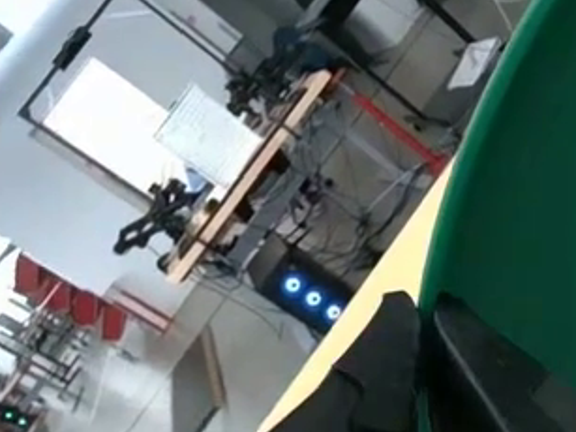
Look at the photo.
Q: Is the distance from the camera to the surface at column 481, row 233 smaller than the distance from the camera to the surface at column 53, row 215?
A: Yep
Q: Is the distance from the camera to the surface at column 408, row 59 smaller than the distance from the camera to the surface at column 400, row 162?
A: Nope
Q: What's the depth to the surface at column 32, row 12? (in metres) A rough figure will do.
A: 4.1
Q: Give me the range from the camera to the surface at column 134, row 104. (in metres) A rough figure will do.
A: 3.9
Q: Estimate depth: the surface at column 359, row 205. (in metres) A rough figure will do.
A: 3.8
